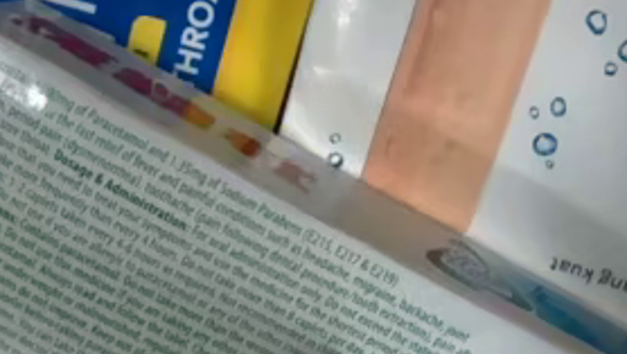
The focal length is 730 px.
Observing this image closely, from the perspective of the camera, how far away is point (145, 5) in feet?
0.39

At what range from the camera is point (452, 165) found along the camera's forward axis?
4.44 inches

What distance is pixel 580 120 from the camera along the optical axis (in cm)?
11.0

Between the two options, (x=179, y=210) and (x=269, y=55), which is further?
(x=269, y=55)

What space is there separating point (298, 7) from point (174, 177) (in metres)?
0.04

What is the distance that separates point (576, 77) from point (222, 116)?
5.3cm

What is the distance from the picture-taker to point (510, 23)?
0.11 m

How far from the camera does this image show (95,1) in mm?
119

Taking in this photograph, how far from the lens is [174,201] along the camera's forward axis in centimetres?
9.2

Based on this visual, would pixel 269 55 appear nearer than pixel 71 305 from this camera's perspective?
No

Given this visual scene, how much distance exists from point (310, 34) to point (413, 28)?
0.02 m

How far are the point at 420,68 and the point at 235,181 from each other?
36mm

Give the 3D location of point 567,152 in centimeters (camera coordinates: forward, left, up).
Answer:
(11.1, -3.9, 0.4)

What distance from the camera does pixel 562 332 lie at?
99mm

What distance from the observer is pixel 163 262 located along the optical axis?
9.3cm

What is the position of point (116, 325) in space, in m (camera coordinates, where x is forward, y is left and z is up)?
(0.096, 0.025, -0.019)

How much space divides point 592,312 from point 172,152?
2.74 inches

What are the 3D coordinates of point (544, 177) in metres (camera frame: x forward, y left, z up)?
(0.112, -0.036, 0.000)

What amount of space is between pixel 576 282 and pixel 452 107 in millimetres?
34

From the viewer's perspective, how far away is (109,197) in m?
0.09
